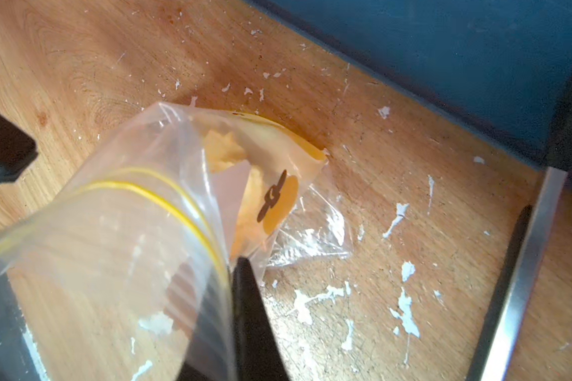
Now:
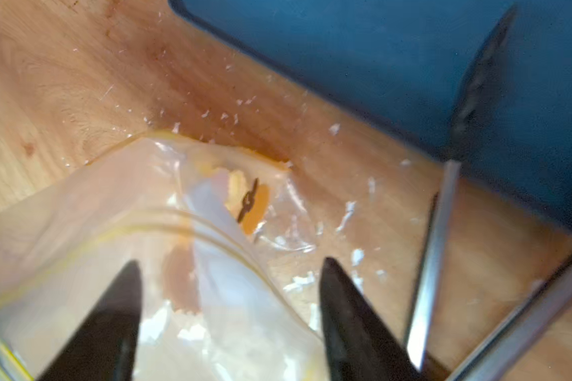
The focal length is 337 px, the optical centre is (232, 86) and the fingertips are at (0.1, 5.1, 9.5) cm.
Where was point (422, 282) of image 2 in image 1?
[500, 318]
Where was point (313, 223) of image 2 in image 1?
[352, 225]
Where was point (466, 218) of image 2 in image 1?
[565, 239]
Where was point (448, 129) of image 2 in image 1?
[551, 123]
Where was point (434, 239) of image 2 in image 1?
[518, 266]
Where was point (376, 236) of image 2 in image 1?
[434, 248]
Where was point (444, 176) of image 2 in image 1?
[541, 188]
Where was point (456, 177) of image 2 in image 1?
[558, 190]
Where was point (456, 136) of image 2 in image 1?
[564, 135]
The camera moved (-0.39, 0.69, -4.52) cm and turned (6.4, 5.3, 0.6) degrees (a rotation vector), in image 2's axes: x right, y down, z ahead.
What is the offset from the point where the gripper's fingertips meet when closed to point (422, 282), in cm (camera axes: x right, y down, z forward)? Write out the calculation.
Same point in image 1: (500, 318)
Lens distortion: small
Without the rotation = (500, 318) rotated by (-6.4, -5.3, -0.6) degrees = (475, 356)
Parallax in y = 356 − 282 = 74 px
Pixels from centre = 356 − 86 = 270 px
Depth = (focal length × move down − pixels from centre × move ahead) / parallax = (337 × 0.69 − 270 × (-4.52)) / 74 = (232.53 − (-1220.4)) / 74 = 1452.93 / 74 = 19.6 cm
Right of the camera ≈ 11.1 cm
Down from the camera ≈ 10.7 cm
Offset = (right, down, depth) − fingertips = (11.1, 10.7, 19.6) − (0.1, 5.1, 9.5) = (11.0, 5.6, 10.1) cm
Between the fingers? no
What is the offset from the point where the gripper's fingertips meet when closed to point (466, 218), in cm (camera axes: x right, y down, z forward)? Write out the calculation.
Same point in image 1: (565, 239)
Lens distortion: small
Without the rotation = (565, 239) rotated by (-6.4, -5.3, -0.6) degrees = (526, 268)
Parallax in x = 526 − 466 = 60 px
Pixels from centre = 526 − 232 = 294 px
Depth = (focal length × move right − pixels from centre × move ahead) / parallax = (337 × (-0.39) − 294 × (-4.52)) / 60 = (-131.43 − (-1328.88)) / 60 = 1197.45 / 60 = 20.0 cm
Right of the camera ≈ 13.9 cm
Down from the camera ≈ 7.3 cm
Offset = (right, down, depth) − fingertips = (13.9, 7.3, 20.0) − (0.1, 5.1, 9.5) = (13.8, 2.2, 10.5) cm
Between the fingers? no
